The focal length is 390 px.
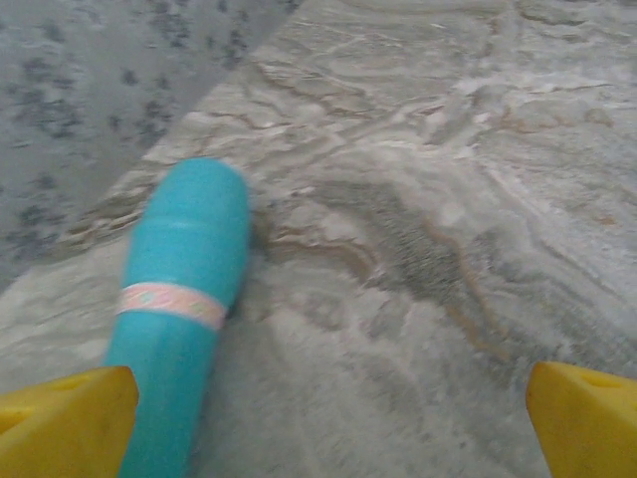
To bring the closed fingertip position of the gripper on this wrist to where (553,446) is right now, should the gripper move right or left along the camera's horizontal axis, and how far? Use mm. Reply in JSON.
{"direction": "right", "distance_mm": 48}

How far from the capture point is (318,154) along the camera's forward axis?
219mm

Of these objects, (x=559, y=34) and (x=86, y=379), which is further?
(x=559, y=34)

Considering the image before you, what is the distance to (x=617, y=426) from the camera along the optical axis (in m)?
0.065

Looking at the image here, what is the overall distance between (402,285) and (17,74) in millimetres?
231

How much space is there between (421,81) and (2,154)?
0.250m

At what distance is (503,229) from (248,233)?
11.3cm

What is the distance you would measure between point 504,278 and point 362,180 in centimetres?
8.3

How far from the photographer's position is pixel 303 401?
0.461 feet

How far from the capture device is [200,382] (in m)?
0.130

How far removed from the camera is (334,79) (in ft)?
0.862

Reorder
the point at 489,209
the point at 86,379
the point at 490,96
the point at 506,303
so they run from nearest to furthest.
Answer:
the point at 86,379, the point at 506,303, the point at 489,209, the point at 490,96

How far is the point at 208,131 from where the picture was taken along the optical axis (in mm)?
243

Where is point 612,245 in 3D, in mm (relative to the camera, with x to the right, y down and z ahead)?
(123, 2, 164)

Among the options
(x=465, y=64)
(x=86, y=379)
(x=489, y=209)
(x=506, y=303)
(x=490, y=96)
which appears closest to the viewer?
(x=86, y=379)

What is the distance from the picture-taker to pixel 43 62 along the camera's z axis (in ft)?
0.718

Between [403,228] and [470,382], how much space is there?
0.239 ft

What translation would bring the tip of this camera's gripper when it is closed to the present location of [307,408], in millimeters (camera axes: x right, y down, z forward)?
(-7, 25, 46)

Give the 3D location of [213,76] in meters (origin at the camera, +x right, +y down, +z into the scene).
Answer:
(-0.098, -0.145, 0.346)

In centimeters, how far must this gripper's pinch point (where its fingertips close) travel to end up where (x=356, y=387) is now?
5.3

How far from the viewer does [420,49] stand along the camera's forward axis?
0.901 ft

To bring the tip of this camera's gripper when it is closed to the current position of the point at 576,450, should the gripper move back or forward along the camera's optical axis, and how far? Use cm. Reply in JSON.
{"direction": "back", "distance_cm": 1.7}

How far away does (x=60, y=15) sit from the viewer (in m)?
0.220

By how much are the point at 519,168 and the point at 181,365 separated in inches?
7.03

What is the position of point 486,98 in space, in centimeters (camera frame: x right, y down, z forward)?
(9.8, -8.5, 23.4)

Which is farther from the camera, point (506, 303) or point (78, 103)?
point (78, 103)

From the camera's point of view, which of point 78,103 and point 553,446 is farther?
point 78,103
